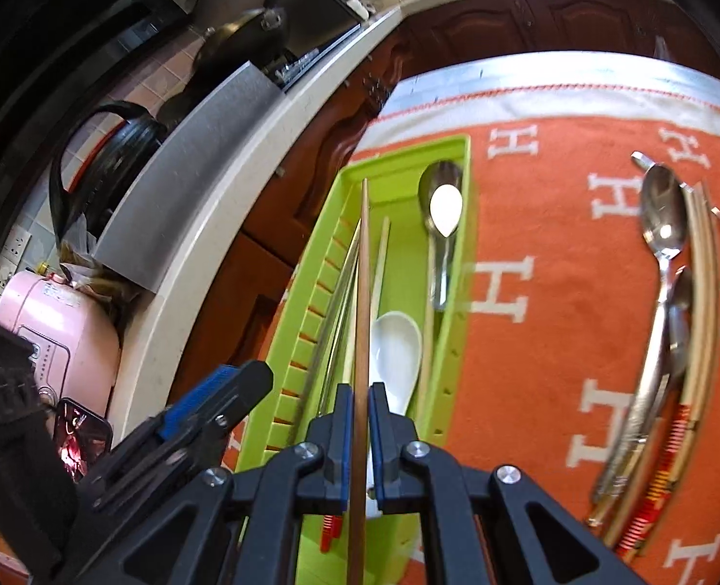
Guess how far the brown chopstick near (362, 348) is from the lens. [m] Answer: 0.13 meters
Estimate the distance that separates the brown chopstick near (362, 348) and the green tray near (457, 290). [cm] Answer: 5 centimeters
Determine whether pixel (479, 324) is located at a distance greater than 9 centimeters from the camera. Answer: yes
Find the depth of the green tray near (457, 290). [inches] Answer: 5 inches
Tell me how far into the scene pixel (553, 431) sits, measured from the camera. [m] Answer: 0.11 meters
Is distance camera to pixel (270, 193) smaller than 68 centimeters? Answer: yes
